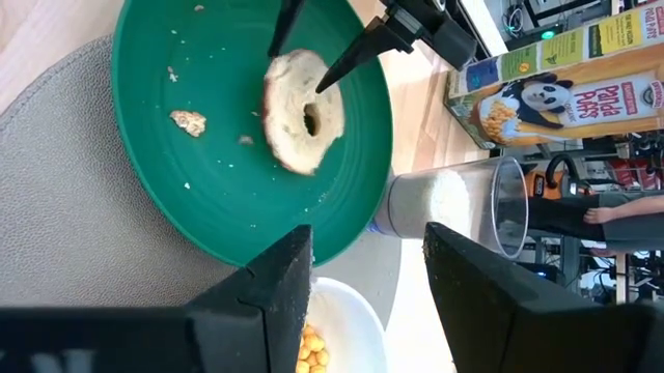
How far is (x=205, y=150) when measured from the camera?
9.51 inches

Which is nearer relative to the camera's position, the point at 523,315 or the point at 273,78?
the point at 523,315

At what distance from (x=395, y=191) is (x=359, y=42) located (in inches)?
5.86

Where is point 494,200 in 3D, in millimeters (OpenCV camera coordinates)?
(129, 12, 264)

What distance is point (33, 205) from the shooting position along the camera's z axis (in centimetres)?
18.2

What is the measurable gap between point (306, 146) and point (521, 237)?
0.21m

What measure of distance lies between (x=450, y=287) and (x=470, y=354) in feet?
0.05

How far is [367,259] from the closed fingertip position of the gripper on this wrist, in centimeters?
27.5

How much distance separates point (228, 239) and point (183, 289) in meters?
0.05

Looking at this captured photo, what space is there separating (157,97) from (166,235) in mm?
92

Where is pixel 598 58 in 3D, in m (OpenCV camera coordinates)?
(0.306, -0.147, 0.380)

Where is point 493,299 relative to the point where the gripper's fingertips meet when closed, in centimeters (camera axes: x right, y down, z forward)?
(2.2, 0.5, -4.2)

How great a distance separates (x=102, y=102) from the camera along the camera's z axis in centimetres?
20.7

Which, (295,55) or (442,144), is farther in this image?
(442,144)

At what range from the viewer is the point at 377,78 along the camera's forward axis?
0.34 m

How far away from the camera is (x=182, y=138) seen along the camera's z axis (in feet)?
0.75

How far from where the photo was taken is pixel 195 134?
235 millimetres

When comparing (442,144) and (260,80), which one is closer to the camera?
(260,80)

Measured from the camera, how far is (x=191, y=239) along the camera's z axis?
0.20m

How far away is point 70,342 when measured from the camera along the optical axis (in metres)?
0.04

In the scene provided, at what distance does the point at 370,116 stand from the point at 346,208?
0.337 feet

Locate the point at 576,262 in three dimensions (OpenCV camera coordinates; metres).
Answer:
(2.156, 0.678, 2.920)

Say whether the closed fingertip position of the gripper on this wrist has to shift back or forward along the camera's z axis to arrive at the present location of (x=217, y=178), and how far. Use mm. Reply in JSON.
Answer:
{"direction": "forward", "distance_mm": 138}

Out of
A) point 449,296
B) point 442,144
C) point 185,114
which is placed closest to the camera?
point 449,296

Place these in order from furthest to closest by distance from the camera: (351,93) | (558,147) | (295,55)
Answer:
(558,147) → (351,93) → (295,55)

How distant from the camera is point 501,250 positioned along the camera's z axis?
26.9 cm

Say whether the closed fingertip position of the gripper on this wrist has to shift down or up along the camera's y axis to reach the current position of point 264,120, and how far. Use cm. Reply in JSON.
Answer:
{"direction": "up", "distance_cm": 6.9}
